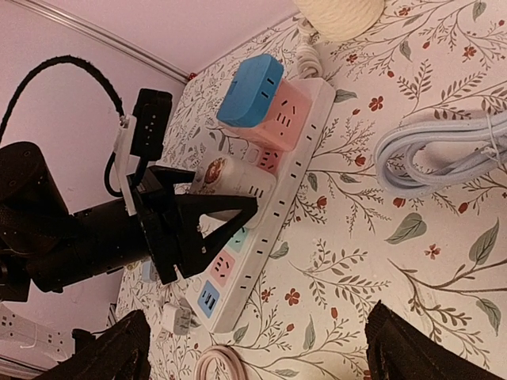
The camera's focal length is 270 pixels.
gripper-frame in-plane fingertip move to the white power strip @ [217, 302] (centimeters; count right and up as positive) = -4.0, -13.5
